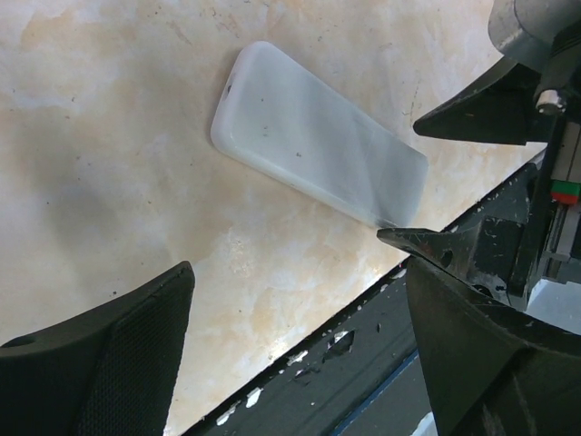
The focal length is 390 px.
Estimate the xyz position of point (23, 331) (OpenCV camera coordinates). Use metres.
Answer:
(-0.099, 0.042, 0.147)

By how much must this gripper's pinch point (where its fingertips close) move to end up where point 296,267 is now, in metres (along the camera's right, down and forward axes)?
(-0.001, 0.008, 0.068)

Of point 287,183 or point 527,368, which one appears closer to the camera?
point 527,368

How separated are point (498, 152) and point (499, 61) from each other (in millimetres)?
173

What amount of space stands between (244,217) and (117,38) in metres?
0.093

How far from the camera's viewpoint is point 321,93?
0.196m

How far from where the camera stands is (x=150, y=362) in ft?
0.341

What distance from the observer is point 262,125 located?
0.592 feet

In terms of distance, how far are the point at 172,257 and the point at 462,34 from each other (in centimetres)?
26.2

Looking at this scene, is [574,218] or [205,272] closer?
[574,218]

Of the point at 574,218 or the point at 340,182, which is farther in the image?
the point at 340,182

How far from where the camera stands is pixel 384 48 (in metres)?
0.241

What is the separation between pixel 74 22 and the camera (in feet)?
0.485

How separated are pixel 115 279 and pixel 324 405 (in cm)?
14.6

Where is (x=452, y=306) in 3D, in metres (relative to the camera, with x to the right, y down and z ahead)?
(0.044, 0.024, 0.104)

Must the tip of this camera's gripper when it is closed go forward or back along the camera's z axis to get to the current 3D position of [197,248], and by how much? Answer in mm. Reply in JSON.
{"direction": "forward", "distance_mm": 34}

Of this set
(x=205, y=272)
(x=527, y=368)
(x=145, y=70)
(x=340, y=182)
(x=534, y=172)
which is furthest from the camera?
(x=534, y=172)

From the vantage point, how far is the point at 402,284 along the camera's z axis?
269 millimetres

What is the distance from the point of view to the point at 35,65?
0.142 metres

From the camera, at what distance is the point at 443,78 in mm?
277

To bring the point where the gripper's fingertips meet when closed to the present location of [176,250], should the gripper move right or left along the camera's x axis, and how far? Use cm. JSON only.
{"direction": "left", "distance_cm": 5.6}

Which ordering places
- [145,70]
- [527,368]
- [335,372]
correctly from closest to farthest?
[527,368] < [145,70] < [335,372]

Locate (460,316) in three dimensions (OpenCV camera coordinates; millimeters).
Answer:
(43, 25, 98)

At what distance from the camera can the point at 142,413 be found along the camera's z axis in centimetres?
10.0

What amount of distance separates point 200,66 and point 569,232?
16.2cm

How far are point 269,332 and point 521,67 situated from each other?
0.567ft

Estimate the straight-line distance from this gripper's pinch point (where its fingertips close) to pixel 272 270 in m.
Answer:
0.061
